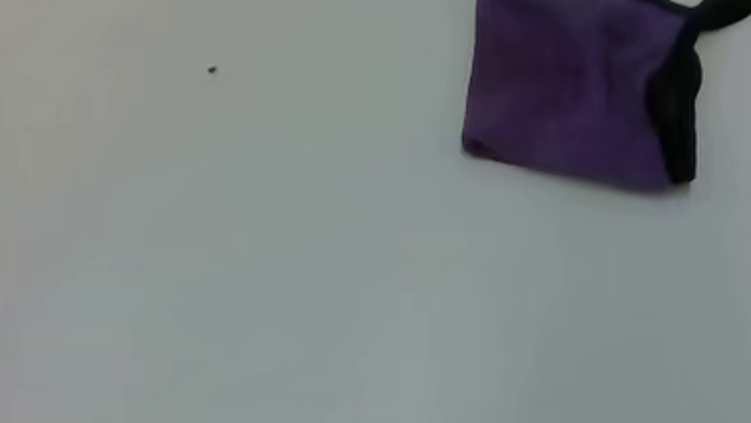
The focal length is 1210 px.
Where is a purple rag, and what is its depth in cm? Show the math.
Pixel: (584, 88)
Edges: (473, 61), (697, 89)
Size in pixels = √((697 − 473)² + (89 − 61)²) = 226 px
True size ≈ 10.3 cm
Depth = focal length × true size ÷ size in pixels = 1210 × 10.3 ÷ 226 = 55.1 cm
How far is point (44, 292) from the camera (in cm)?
52.7
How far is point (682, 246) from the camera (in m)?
0.526
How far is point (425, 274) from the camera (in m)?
0.524
